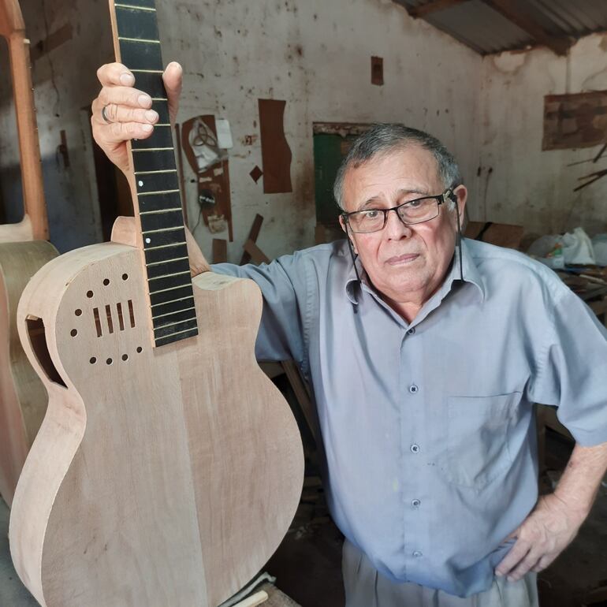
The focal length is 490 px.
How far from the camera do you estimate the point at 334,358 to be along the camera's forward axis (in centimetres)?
113

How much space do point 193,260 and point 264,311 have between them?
0.31 m

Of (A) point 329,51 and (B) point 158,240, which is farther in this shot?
(A) point 329,51

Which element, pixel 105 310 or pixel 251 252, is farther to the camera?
pixel 251 252

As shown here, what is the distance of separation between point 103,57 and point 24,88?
7.91 feet

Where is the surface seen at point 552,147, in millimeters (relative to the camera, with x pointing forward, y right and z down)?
(5422, 2731, -1718)

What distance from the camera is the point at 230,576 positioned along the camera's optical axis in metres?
0.90

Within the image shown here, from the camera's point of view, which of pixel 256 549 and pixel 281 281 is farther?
pixel 281 281

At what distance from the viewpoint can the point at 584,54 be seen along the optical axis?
5078mm

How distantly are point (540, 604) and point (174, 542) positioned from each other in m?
2.23

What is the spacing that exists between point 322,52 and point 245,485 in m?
3.85

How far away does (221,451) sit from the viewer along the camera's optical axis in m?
0.84

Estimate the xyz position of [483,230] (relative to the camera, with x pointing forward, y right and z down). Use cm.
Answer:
(461, 168, -68)

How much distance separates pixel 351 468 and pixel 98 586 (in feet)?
1.86

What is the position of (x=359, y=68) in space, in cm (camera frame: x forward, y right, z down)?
(424, 48, -202)

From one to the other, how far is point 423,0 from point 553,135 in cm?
210

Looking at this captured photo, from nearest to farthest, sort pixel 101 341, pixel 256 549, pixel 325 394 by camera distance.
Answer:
pixel 101 341
pixel 256 549
pixel 325 394

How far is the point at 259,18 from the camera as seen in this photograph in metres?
3.53

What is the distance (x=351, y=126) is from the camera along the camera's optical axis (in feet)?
14.0

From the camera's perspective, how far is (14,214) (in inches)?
184

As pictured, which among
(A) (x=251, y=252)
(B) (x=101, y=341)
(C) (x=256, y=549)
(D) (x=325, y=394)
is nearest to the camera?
(B) (x=101, y=341)

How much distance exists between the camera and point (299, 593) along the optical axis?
97.0 inches

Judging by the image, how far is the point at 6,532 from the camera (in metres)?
1.10
